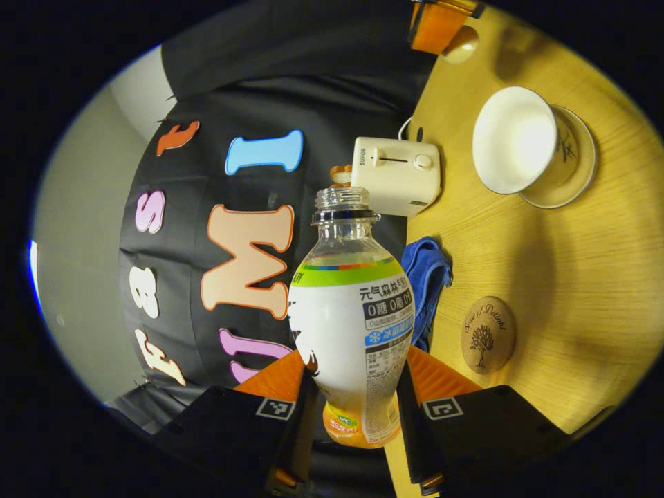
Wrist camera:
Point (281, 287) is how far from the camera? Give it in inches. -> 25.1in
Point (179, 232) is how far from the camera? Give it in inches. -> 26.7in
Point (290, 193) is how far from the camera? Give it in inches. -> 26.7in
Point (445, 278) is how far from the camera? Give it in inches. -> 12.0in
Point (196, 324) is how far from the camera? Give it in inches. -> 25.3in
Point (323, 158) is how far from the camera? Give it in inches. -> 26.1in
